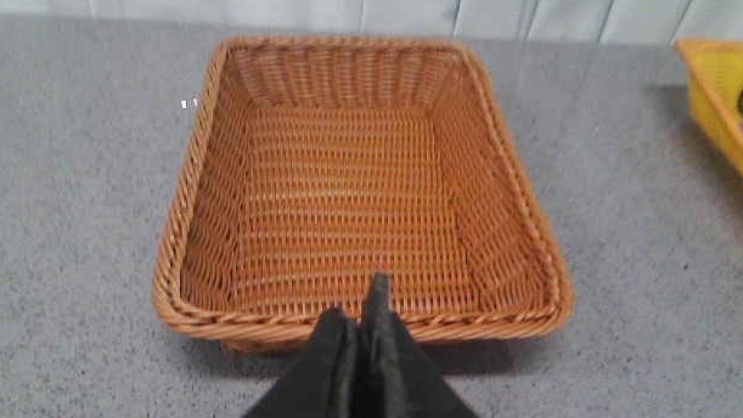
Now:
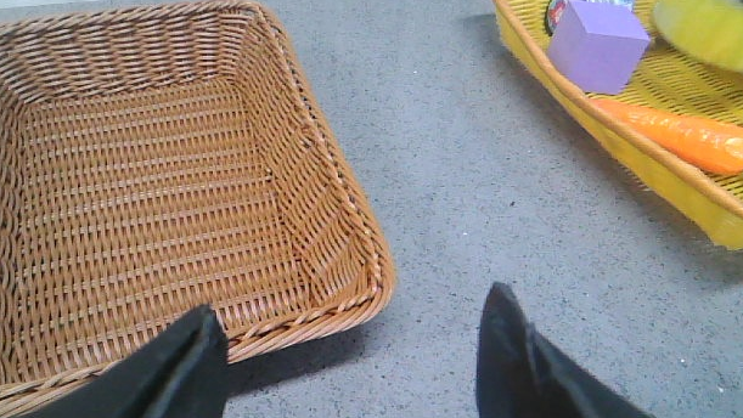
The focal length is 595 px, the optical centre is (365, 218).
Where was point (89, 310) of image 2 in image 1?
[293, 276]
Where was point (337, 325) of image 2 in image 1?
[514, 331]
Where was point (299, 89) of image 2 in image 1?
[494, 125]
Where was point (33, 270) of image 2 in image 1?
[251, 235]
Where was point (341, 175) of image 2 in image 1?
[527, 204]
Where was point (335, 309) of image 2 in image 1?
[513, 317]
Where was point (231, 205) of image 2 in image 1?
[416, 215]
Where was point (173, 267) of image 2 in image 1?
[363, 257]
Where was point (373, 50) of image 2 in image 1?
[557, 103]
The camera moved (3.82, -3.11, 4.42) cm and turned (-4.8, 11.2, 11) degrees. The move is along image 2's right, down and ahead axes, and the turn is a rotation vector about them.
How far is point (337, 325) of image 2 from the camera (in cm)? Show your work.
Same point in image 1: (514, 331)
Lens distortion: small
Corrected for the turn = (514, 331) rotated by (4.8, -11.2, -11) degrees = (408, 259)
Disparity in x = 408 - 337 = 71 px
Pixels from centre = 408 - 365 = 43 px
Depth = (focal length * move right - pixels from centre * move ahead) / disparity = (595 * 3.82 - 43 * 4.42) / 71 = (2272.9 - 190.06) / 71 = 2082.84 / 71 = 29.3 cm
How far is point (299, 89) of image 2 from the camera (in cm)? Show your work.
Same point in image 1: (494, 125)
Lens distortion: small
Corrected for the turn = (494, 125) rotated by (4.8, -11.2, -11) degrees = (353, 64)
Disparity in x = 353 - 299 = 54 px
Pixels from centre = 353 - 365 = -12 px
Depth = (focal length * move right - pixels from centre * move ahead) / disparity = (595 * 3.82 - (-12) * 4.42) / 54 = (2272.9 - (-53.04)) / 54 = 2325.94 / 54 = 43.1 cm
